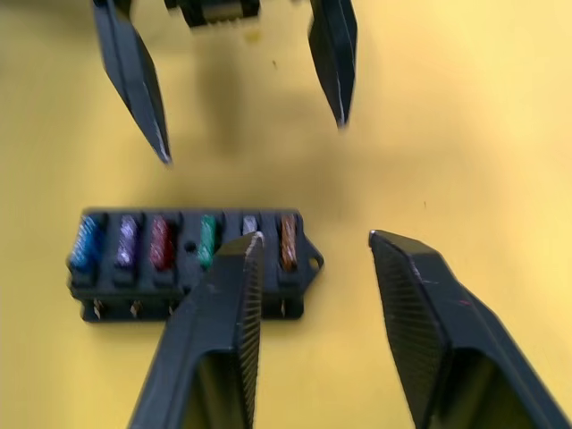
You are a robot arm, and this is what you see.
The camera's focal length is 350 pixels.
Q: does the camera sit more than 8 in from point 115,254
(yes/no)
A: No.
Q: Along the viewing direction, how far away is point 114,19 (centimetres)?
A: Roughly 13.3 cm from the viewpoint.
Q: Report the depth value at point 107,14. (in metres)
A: Maybe 0.134 m.
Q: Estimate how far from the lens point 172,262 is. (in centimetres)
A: 13.8 cm, roughly.
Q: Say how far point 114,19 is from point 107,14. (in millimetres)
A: I get 4 mm.
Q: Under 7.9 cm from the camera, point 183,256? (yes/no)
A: No.
